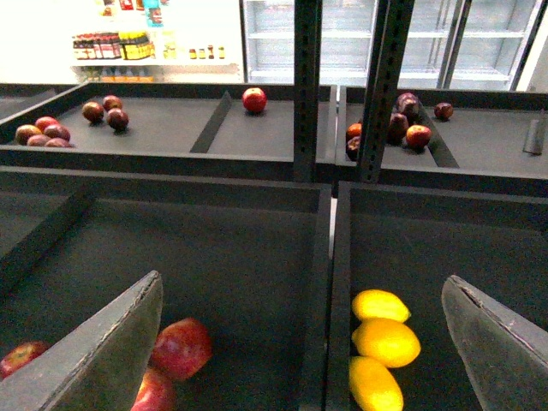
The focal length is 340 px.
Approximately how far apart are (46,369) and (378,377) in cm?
45.9

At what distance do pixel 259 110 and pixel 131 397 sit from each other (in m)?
1.419

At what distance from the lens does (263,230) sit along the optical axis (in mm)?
771

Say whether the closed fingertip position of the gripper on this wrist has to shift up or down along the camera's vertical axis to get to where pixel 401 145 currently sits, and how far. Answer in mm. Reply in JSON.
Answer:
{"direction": "up", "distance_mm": 242}

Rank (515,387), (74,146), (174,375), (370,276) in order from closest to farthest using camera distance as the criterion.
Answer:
(515,387) < (174,375) < (370,276) < (74,146)

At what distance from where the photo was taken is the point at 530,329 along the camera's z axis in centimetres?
7.6

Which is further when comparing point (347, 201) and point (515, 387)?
point (347, 201)

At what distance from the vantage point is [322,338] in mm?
474

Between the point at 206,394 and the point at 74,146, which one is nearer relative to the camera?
the point at 206,394

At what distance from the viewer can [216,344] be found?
0.529 m

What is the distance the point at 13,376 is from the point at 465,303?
10.3 centimetres

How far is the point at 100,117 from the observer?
1375 millimetres

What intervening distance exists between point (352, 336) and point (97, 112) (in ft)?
4.327

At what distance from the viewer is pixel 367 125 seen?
756 millimetres

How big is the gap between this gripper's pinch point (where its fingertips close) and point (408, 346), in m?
0.452

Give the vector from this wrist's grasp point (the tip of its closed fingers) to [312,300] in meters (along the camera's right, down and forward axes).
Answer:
(0.052, 0.120, 0.436)

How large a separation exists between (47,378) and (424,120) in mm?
1402

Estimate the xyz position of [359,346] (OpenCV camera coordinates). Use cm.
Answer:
(12.4, 20.1, 49.8)

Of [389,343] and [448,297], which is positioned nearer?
[448,297]

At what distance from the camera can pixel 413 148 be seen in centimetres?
113.1

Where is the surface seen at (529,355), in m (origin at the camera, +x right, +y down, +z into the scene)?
(0.053, 0.030, 0.070)

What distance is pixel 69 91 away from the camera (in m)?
1.513

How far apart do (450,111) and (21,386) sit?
1.511 metres

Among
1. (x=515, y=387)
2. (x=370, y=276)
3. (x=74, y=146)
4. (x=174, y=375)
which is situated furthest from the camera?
(x=74, y=146)

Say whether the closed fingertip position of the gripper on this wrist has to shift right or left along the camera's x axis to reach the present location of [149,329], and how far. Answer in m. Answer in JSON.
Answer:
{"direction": "left", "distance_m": 0.041}

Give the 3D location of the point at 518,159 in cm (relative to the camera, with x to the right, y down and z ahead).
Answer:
(74.8, -15.3, 103.5)

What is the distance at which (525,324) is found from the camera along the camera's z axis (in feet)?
0.255
